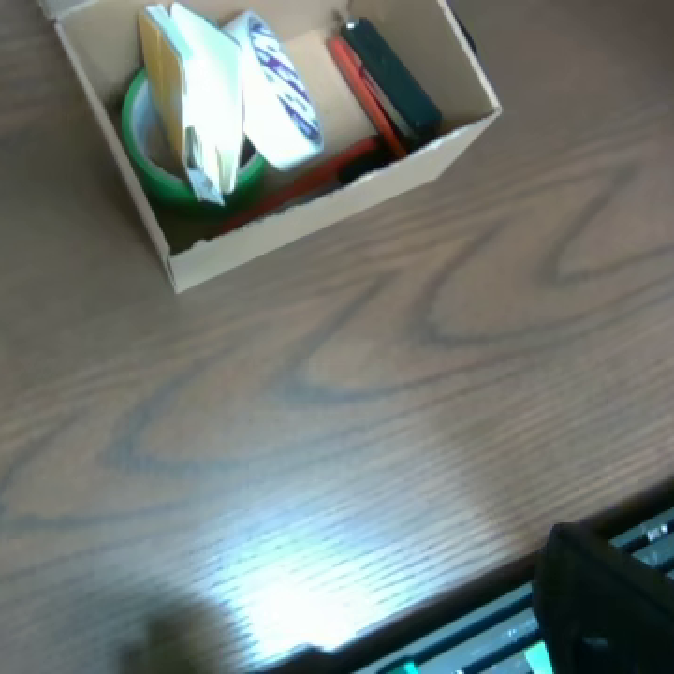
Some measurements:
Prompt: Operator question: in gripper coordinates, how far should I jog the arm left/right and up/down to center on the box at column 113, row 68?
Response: 8.4 cm left and 5.8 cm up

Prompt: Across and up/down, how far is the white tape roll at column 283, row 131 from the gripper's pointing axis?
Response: 1.6 cm right and 2.7 cm up

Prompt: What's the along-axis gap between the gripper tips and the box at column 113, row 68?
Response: about 32.4 cm

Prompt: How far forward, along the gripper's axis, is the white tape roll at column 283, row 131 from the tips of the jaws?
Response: about 27.6 cm

